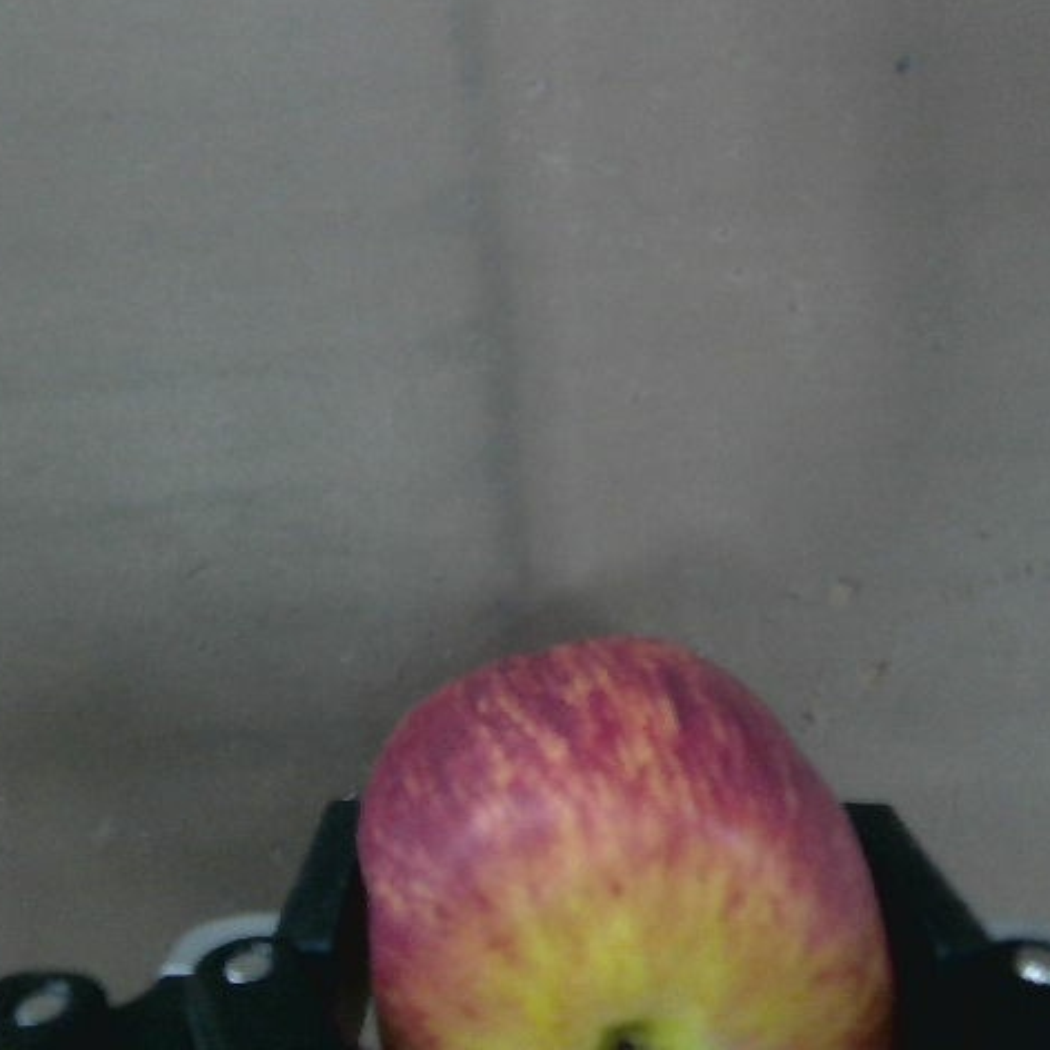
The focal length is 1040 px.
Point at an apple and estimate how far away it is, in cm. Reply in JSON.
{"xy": [612, 862], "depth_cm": 10.2}
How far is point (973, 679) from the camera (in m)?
0.16
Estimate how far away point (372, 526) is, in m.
0.16
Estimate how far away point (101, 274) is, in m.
0.15
